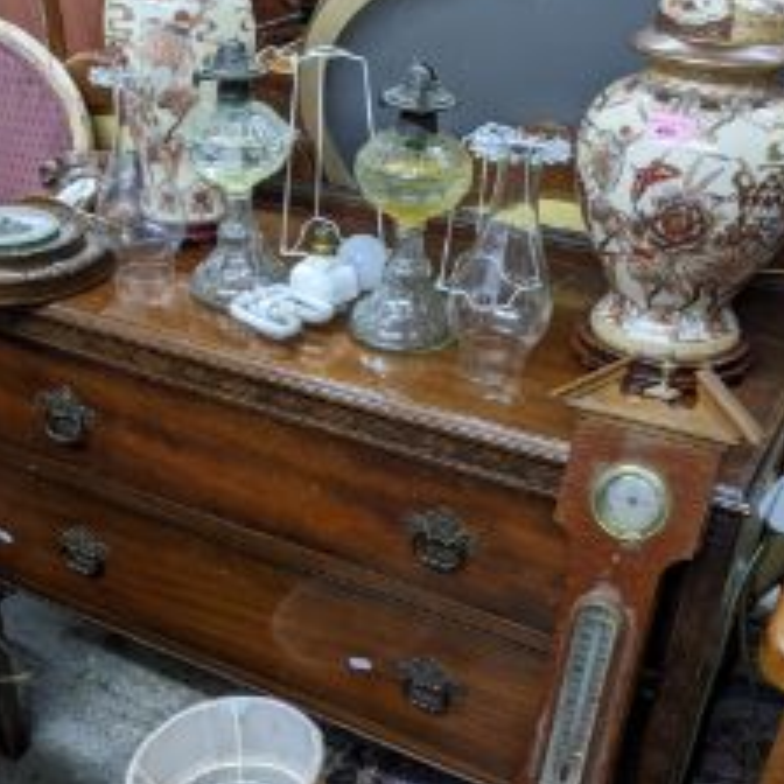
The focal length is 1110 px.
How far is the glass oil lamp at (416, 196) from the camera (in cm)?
110.4
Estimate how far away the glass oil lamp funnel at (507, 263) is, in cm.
115.1
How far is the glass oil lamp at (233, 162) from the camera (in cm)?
119.1
